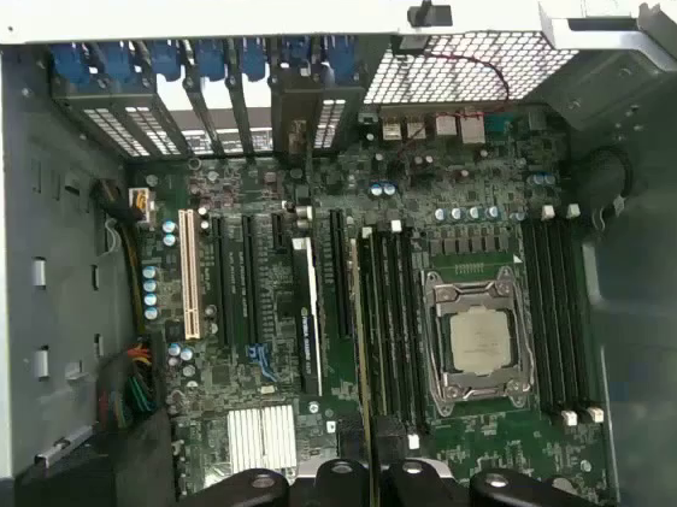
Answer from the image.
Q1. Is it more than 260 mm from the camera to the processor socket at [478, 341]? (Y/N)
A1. Y.

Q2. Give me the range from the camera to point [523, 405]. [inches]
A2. 13.5 in.

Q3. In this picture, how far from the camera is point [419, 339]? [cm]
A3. 33.9 cm.

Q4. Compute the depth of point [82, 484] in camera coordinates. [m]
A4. 0.192 m.

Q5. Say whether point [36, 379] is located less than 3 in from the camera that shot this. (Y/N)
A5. N.

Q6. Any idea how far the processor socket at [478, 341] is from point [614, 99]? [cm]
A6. 17.6 cm.

